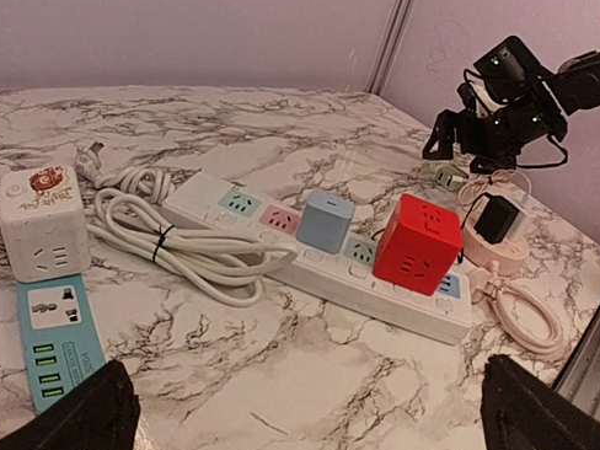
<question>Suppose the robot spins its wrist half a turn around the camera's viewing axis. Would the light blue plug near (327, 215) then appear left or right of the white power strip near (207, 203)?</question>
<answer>left</answer>
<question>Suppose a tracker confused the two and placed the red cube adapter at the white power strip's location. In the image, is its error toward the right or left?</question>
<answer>left</answer>
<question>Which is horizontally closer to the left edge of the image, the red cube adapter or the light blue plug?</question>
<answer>the light blue plug</answer>
